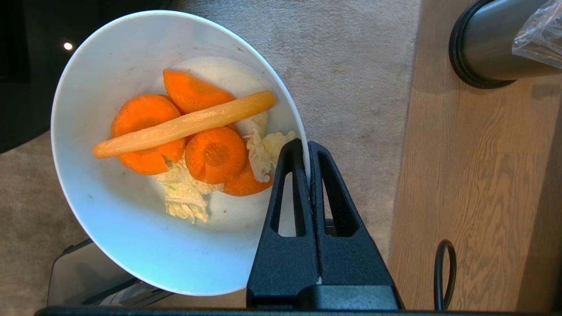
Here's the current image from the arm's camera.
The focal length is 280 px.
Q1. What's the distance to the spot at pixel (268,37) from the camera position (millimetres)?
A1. Approximately 710 mm

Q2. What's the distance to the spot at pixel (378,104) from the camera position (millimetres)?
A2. Approximately 751 mm

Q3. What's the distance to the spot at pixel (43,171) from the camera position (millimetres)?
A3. Approximately 751 mm

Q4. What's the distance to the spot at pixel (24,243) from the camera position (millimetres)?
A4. Approximately 784 mm

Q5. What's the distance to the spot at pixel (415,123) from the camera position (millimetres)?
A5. Approximately 767 mm

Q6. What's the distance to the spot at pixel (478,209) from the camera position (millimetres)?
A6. Approximately 819 mm

